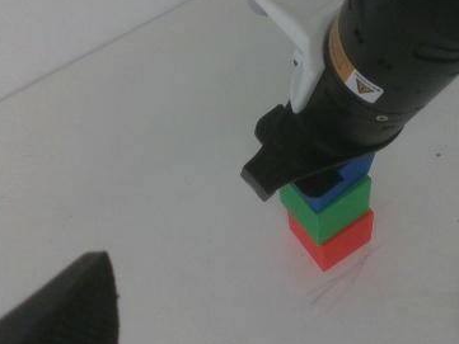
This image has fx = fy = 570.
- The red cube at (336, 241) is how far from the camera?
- 0.44m
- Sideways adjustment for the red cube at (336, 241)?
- right by 0.04m
